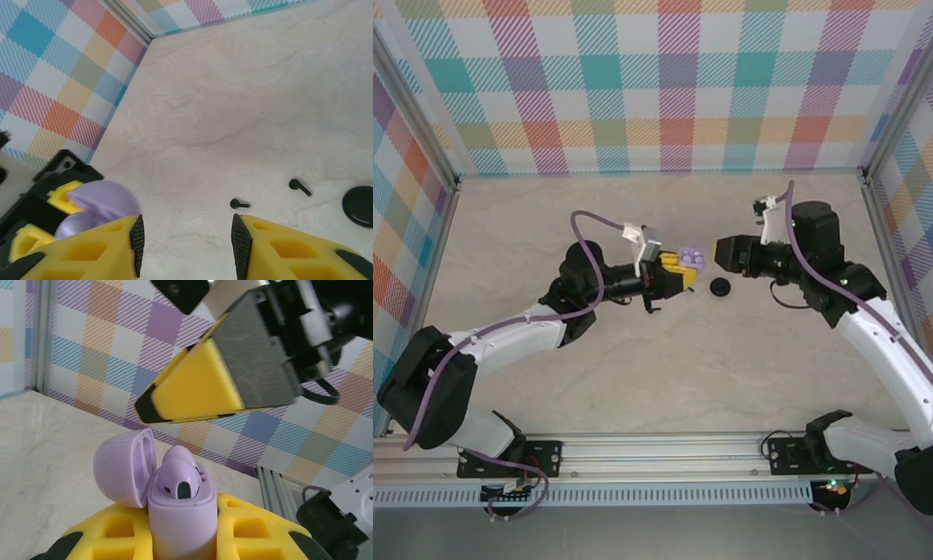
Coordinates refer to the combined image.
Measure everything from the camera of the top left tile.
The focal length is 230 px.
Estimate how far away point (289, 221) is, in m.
0.324
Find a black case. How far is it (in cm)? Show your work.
Pixel: (359, 205)
Opposite edges: (357, 186), (357, 224)
Span in pixels = 224 − 186 = 38 px
Actual span ≈ 4.5 cm
Depth = focal length × actual span ÷ span in pixels = 230 × 4.5 ÷ 38 = 27.2 cm
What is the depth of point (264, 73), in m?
0.460
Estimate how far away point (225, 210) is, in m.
0.389
